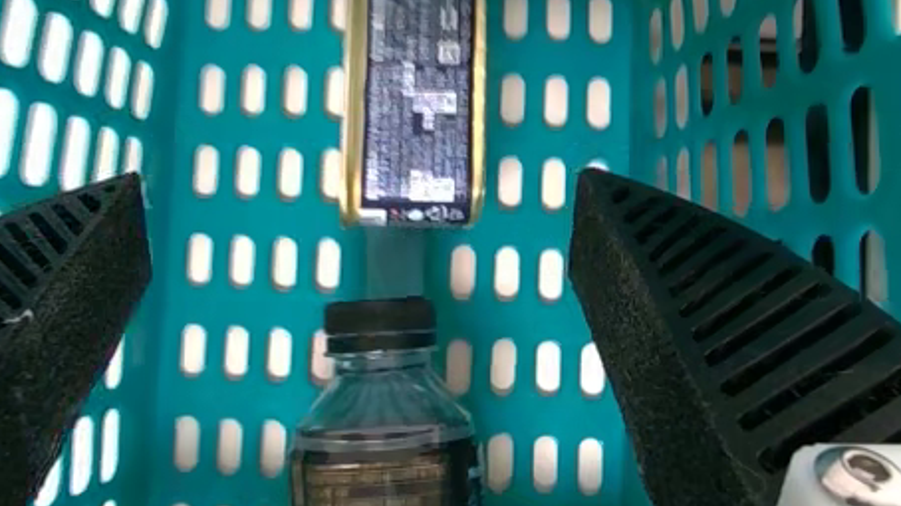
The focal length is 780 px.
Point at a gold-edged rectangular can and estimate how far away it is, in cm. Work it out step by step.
Location: (413, 131)
Opposite edges: (346, 94), (485, 97)
Apparent size = sqrt((485 - 346)**2 + (97 - 94)**2) = 139 px
Real size ~ 4.8 cm
Depth = focal length * real size / apparent size = 780 * 4.8 / 139 = 26.9 cm
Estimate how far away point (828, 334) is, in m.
0.092
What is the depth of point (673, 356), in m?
0.091
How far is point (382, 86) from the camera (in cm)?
26.8
